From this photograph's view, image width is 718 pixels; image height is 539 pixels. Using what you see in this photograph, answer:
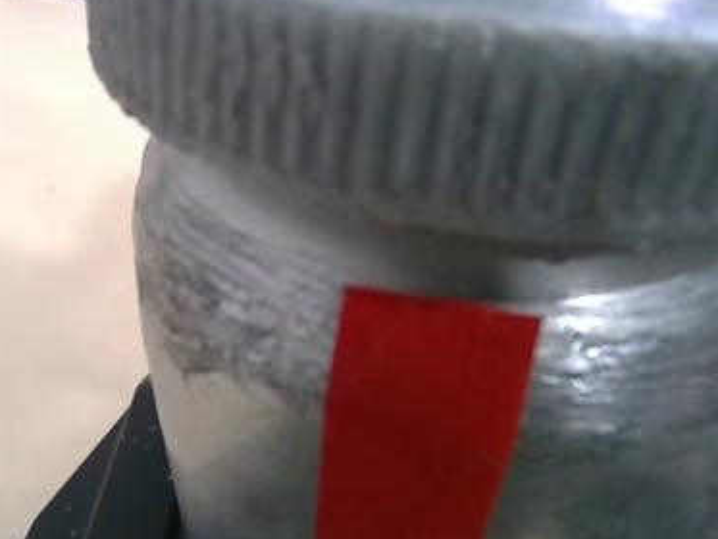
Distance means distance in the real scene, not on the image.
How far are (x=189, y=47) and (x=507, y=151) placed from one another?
0.021 m

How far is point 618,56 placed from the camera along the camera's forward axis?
0.044 metres

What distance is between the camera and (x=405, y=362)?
0.178 feet

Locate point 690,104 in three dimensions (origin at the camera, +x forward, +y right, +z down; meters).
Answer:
(0.045, 0.019, -0.010)

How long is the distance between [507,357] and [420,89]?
0.020 metres

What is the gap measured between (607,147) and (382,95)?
1.4 cm

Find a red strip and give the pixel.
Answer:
(409,505)

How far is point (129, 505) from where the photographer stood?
0.062 meters

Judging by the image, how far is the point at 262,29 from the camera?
0.046m

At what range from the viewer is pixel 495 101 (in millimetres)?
45

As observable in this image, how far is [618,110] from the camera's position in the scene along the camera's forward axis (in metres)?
0.045

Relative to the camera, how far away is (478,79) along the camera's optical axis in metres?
0.045

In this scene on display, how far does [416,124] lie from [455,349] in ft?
0.054

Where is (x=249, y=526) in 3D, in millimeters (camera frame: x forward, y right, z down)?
(55, -8, 19)

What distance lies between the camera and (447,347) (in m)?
0.054
